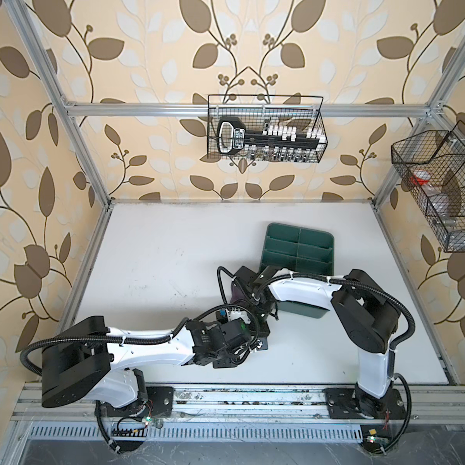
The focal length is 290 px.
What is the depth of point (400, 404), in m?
0.74
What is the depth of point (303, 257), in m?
0.98
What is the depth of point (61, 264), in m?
0.96
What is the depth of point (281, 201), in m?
1.23
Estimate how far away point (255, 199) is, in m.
1.26
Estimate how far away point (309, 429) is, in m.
0.71
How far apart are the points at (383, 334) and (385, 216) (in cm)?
87.7
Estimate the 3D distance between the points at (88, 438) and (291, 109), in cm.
107.9
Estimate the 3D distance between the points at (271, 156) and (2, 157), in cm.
73.6
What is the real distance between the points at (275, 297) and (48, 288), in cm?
69.6
